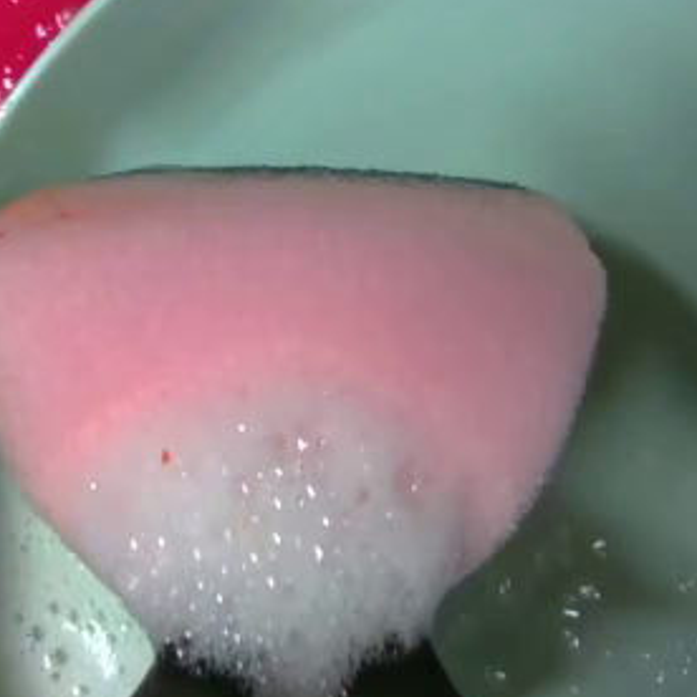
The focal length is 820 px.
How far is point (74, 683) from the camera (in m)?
0.113
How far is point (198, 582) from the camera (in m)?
0.070
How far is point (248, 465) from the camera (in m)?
0.072
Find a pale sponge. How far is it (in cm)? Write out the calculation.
Pixel: (279, 347)
Endpoints: (130, 177), (485, 557)
Apparent size = √((485 − 130)² + (557 − 177)²) = 520 px
Actual size ≈ 5.0 cm
Depth = focal length × actual size / apparent size = 820 × 5.0 / 520 = 7.9 cm
